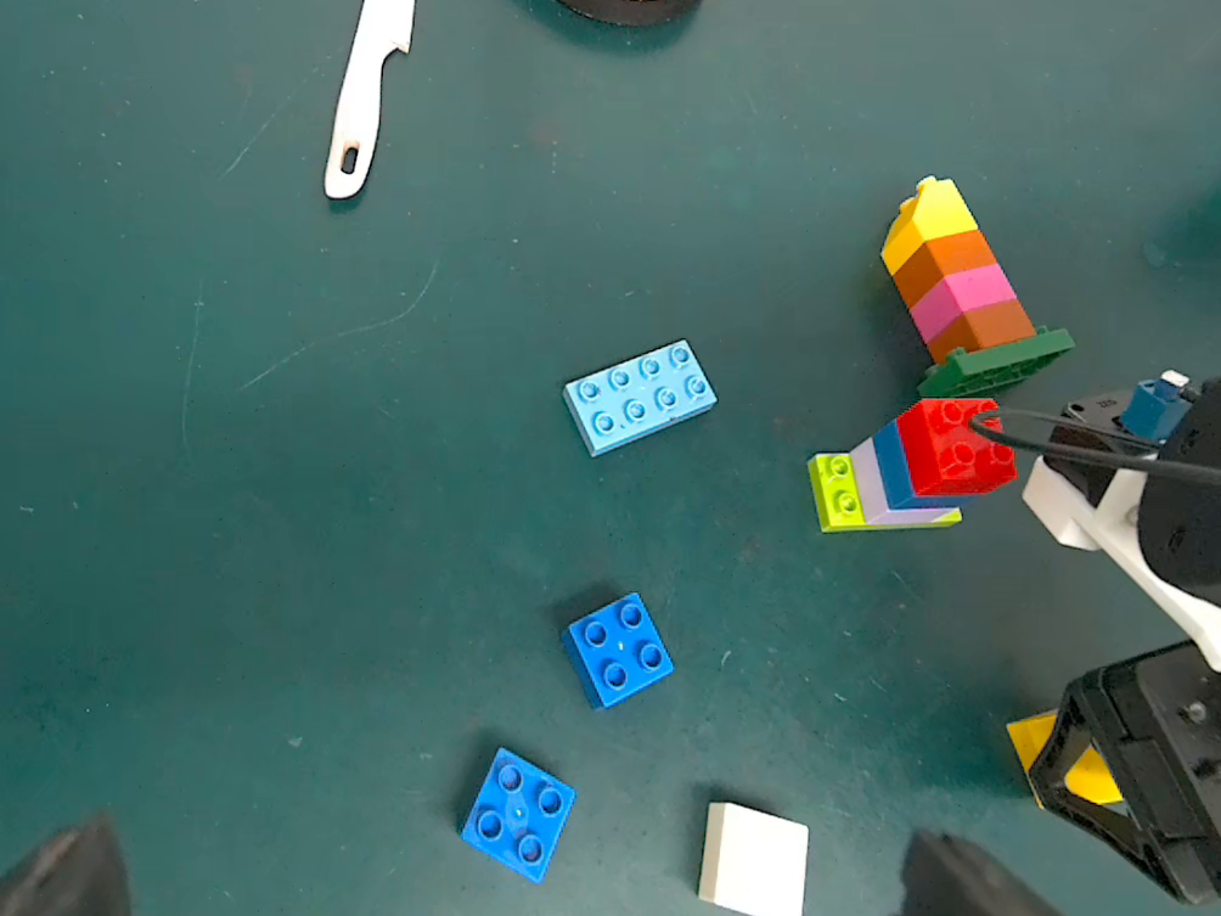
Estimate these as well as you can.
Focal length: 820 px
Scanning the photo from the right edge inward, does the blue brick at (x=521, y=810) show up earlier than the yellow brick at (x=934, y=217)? no
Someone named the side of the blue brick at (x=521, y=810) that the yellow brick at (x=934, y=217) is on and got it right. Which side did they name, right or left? right
